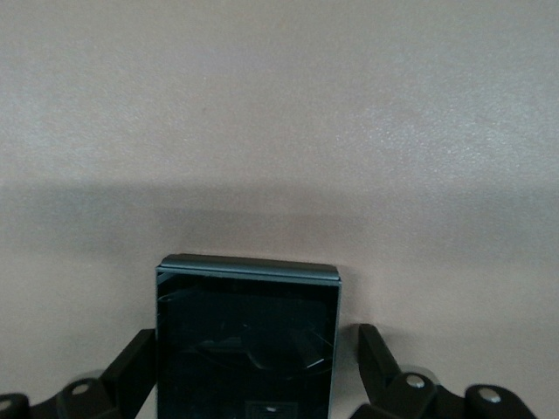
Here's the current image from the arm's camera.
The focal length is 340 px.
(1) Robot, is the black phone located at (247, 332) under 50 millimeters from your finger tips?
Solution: Yes.
